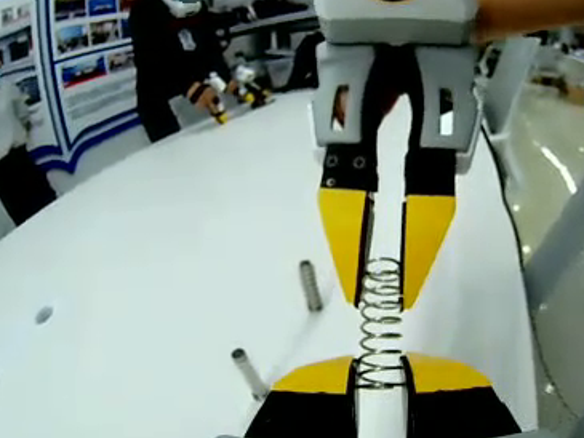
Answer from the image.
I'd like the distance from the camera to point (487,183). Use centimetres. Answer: 49.0 cm
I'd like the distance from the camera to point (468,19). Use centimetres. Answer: 11.8 cm
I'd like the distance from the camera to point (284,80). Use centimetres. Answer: 233.6 cm
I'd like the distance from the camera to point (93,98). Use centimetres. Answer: 195.6 cm
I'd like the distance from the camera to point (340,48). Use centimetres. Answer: 15.5 cm
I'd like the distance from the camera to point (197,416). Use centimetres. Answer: 24.8 cm
